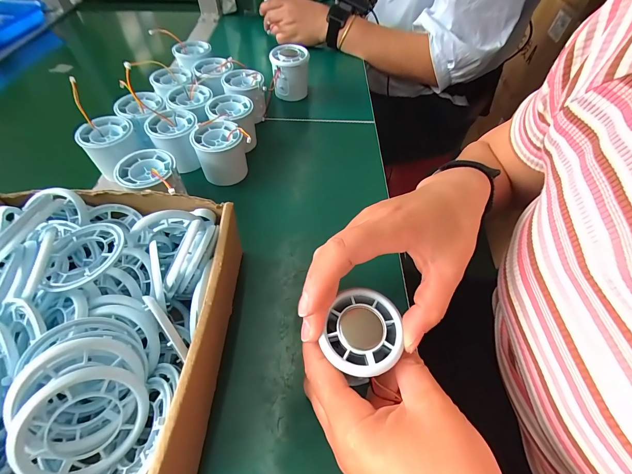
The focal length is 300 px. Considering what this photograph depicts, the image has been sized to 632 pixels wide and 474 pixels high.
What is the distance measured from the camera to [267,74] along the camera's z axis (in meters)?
0.606

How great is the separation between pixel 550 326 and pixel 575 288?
3.0cm

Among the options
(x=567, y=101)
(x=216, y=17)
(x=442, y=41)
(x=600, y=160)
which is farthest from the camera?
(x=216, y=17)

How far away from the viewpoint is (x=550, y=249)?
208mm

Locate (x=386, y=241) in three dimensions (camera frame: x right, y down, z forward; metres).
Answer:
(0.043, 0.003, 0.182)

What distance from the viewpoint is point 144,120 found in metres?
0.340

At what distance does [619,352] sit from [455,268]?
91mm

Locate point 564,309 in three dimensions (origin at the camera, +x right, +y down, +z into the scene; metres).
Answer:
(0.160, 0.047, 0.192)

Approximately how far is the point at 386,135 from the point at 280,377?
632 mm

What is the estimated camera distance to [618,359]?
0.161 m

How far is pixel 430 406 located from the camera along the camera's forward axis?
163mm

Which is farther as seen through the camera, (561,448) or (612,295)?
(561,448)

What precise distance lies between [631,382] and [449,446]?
101mm

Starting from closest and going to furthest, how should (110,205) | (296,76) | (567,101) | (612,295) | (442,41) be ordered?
(612,295) → (567,101) → (110,205) → (296,76) → (442,41)

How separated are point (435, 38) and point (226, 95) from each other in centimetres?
36.4

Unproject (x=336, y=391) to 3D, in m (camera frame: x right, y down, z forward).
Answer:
(0.012, 0.091, 0.175)

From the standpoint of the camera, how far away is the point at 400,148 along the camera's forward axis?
2.429ft

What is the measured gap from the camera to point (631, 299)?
0.509ft

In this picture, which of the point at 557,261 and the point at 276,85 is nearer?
the point at 557,261

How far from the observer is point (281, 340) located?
0.247 metres

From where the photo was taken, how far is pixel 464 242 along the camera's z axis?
0.658 feet

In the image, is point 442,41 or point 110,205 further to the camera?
point 442,41

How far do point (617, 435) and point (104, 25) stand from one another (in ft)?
4.048
